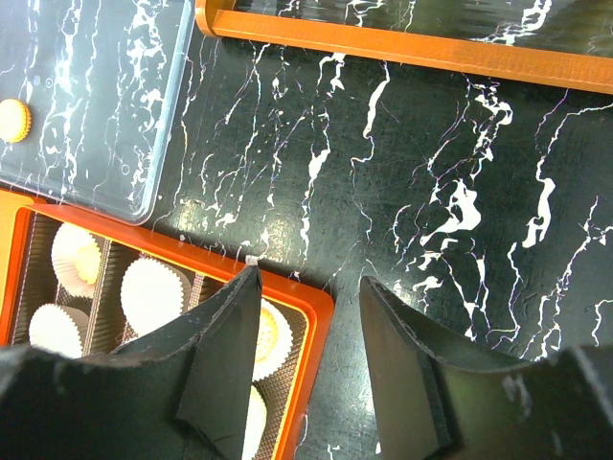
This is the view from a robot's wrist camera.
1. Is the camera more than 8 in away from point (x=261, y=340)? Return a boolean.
true
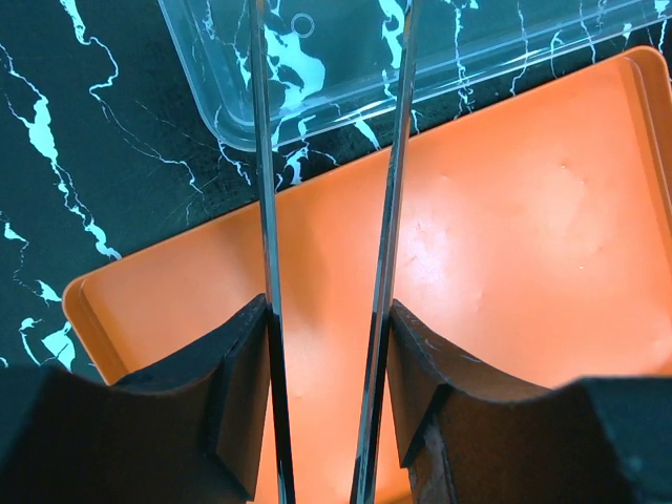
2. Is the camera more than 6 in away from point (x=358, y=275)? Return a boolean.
true
